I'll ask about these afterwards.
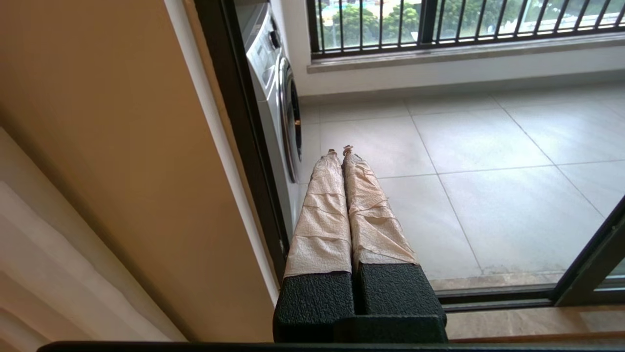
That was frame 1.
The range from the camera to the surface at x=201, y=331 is 62 centimeters.
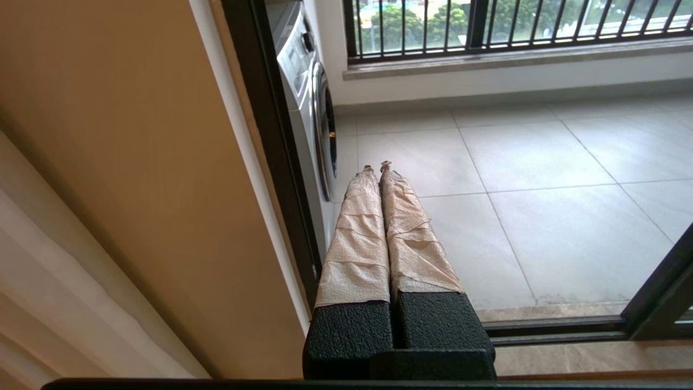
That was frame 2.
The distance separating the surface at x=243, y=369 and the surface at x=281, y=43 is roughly 61 centimeters.
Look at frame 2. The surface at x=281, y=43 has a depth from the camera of 65 centimeters.
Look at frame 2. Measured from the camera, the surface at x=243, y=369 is 65 centimeters away.
